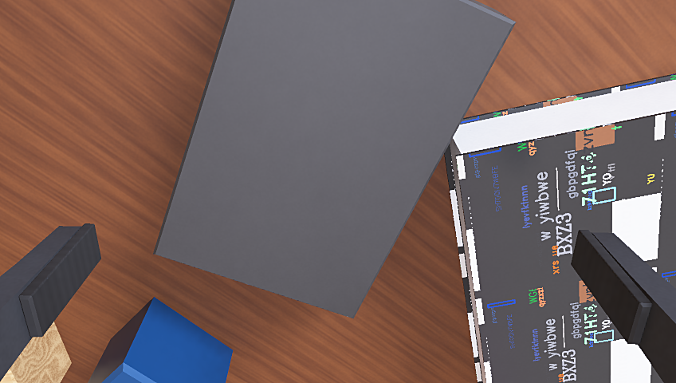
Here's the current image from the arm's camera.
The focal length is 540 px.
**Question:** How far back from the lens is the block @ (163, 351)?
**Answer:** 0.176 m.

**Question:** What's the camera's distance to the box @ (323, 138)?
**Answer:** Somewhere near 0.142 m.

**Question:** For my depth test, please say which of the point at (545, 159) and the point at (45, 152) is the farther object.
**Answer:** The point at (45, 152) is farther.

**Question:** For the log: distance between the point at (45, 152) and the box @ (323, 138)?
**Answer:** Somewhere around 0.089 m.

